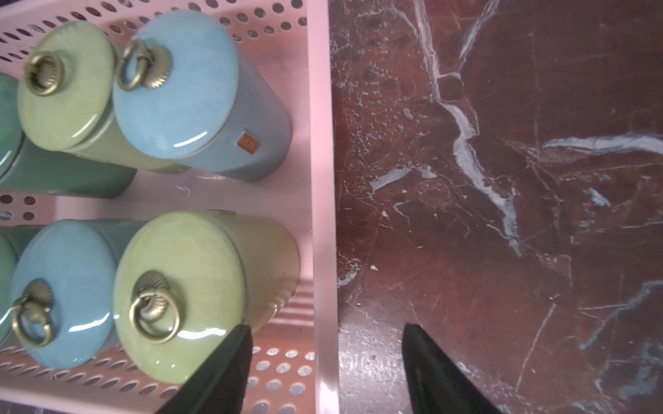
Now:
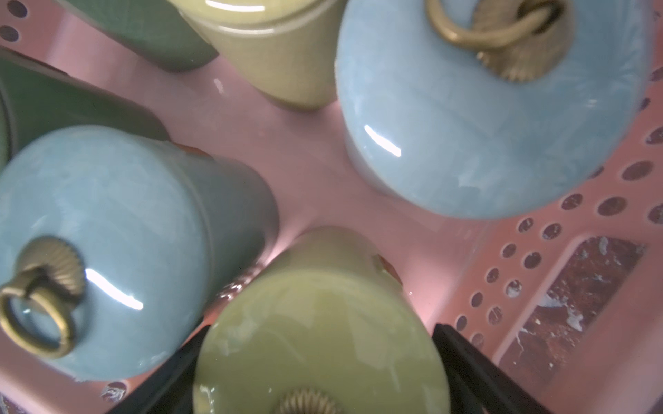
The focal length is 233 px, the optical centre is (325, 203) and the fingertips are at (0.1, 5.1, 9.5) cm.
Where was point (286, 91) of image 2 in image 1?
[151, 164]
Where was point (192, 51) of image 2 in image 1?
[114, 178]
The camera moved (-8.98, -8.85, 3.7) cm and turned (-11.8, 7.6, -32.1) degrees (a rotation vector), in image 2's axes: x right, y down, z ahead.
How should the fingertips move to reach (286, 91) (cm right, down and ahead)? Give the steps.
In image 1: (151, 164)
Lens distortion: small
Corrected for the turn = (151, 164) rotated by (11.8, -7.6, 32.1) degrees = (151, -13)
Disparity in x = 151 − 286 = -135 px
Pixels from centre = 151 − 325 = -174 px
Depth = (focal length × move right − pixels from centre × move ahead) ÷ disparity = (233 × (-8.98) − (-174) × 3.7) ÷ (-135) = (-2092.34 − (-643.8)) ÷ (-135) = -1448.54 ÷ (-135) = 10.7 cm
Right of the camera ≈ -1.8 cm
Down from the camera ≈ -4.8 cm
From the fingertips = (right, down, depth) − fingertips = (-1.8, -4.8, 10.7) − (0.1, 5.1, 9.5) = (-1.9, -9.9, 1.2) cm
Between the fingers? no
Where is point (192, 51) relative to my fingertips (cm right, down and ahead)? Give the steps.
In image 1: (114, 178)
Lens distortion: small
Corrected for the turn = (114, 178) rotated by (11.8, -7.6, 32.1) degrees = (98, -28)
Disparity in x = 98 − 192 = -94 px
Pixels from centre = 98 − 325 = -227 px
Depth = (focal length × move right − pixels from centre × move ahead) ÷ disparity = (233 × (-8.98) − (-227) × 3.7) ÷ (-94) = (-2092.34 − (-839.9)) ÷ (-94) = -1252.44 ÷ (-94) = 13.3 cm
Right of the camera ≈ -7.6 cm
Down from the camera ≈ -8.1 cm
From the fingertips = (right, down, depth) − fingertips = (-7.6, -8.1, 13.3) − (0.1, 5.1, 9.5) = (-7.7, -13.2, 3.8) cm
Between the fingers? no
